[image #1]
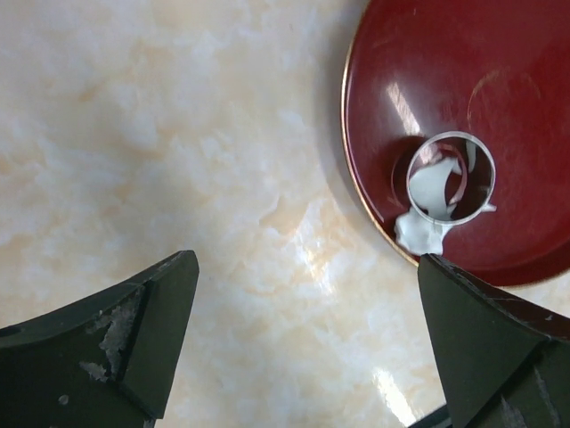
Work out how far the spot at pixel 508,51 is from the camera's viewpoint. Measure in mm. 307 millimeters
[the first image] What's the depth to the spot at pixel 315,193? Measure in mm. 313 millimeters
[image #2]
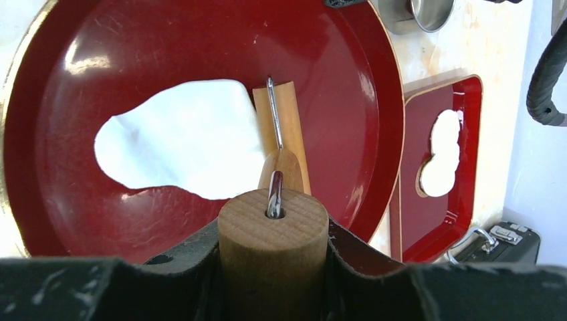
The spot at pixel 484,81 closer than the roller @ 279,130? No
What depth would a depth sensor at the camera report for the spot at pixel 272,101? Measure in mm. 212 millimeters
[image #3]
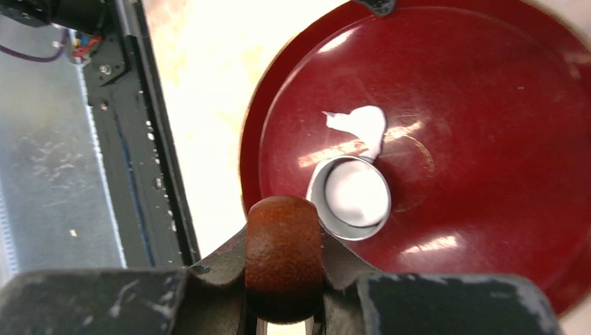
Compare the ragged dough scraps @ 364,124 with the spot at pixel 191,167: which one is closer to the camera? The ragged dough scraps @ 364,124
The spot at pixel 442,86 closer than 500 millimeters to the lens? Yes
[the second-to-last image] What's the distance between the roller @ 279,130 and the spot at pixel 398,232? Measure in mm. 223 millimeters
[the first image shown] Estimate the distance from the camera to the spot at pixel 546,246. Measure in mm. 343 millimeters
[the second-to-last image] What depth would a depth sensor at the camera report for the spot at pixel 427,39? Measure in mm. 319 millimeters
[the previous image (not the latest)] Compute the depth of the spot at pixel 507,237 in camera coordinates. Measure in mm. 486 millimeters
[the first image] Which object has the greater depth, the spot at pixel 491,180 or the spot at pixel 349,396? The spot at pixel 349,396
